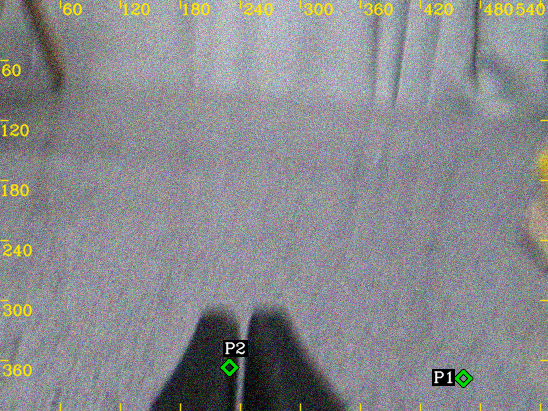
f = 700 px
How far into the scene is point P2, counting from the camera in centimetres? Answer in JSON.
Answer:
{"answer_cm": 9.4}
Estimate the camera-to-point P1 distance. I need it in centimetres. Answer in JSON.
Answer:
{"answer_cm": 29.8}
